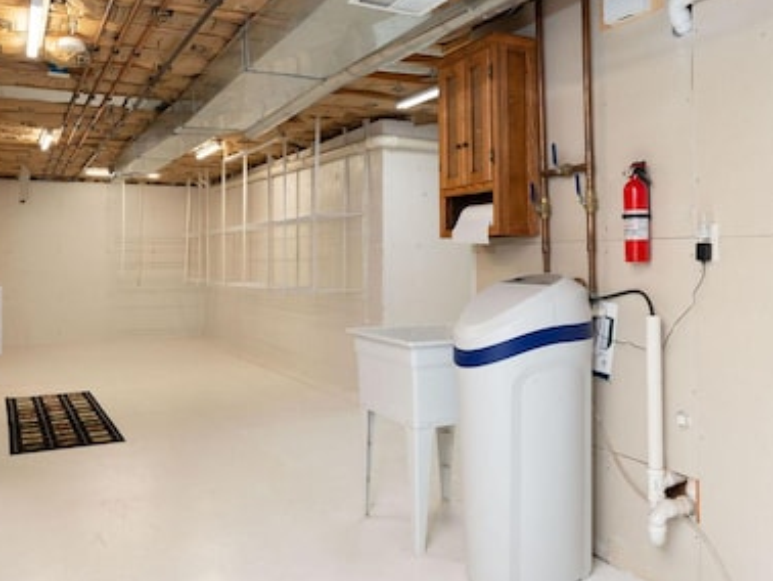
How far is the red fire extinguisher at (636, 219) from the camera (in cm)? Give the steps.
Endpoints: (636, 161), (636, 264)
Physical span: about 37.6 cm
Apparent span = 264 - 161 = 103 px
Focal length: about 730 px
Depth = focal length * physical span / apparent span = 730 * 37.6 / 103 = 266.5 cm
